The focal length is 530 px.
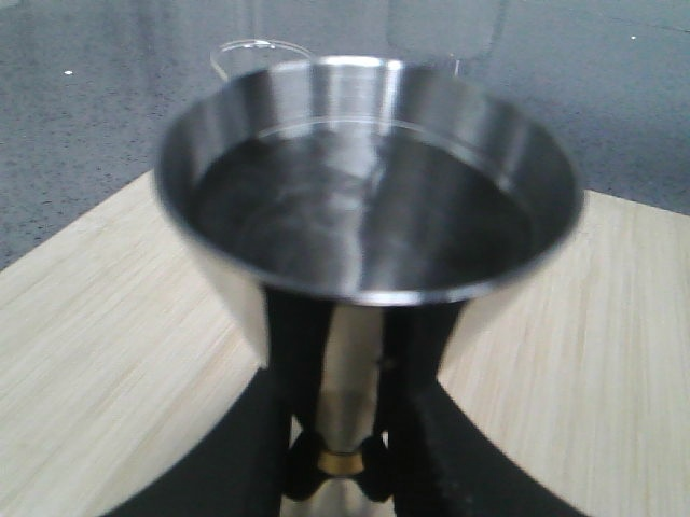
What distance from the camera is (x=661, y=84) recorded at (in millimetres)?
487

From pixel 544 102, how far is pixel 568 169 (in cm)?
38.7

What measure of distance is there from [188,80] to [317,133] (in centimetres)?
34.6

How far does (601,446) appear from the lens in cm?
17.9

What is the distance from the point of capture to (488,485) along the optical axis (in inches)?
2.68

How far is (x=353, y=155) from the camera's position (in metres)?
0.109

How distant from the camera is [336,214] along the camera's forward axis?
0.109 m

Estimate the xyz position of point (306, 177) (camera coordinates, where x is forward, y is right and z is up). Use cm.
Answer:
(10.7, -0.8, 1.2)

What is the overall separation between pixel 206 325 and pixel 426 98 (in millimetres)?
134

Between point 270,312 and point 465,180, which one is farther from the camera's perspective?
point 465,180

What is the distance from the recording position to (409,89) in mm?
105

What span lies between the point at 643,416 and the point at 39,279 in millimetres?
233

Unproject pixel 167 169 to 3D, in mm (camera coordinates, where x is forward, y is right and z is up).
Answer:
(77, -26, 10)

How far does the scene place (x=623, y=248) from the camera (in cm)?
26.3

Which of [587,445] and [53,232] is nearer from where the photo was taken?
[587,445]

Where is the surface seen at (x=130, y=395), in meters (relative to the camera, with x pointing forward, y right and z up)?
(0.175, -0.070, -0.052)

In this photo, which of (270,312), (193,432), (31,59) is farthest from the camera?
(31,59)

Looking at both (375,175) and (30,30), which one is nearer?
(375,175)

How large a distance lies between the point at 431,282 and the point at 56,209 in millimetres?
242

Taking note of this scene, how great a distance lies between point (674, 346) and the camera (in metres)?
0.220

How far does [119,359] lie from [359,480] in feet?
0.380

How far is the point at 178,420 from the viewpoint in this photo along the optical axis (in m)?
0.170

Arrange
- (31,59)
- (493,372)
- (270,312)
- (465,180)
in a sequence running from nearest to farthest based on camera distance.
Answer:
(270,312)
(465,180)
(493,372)
(31,59)
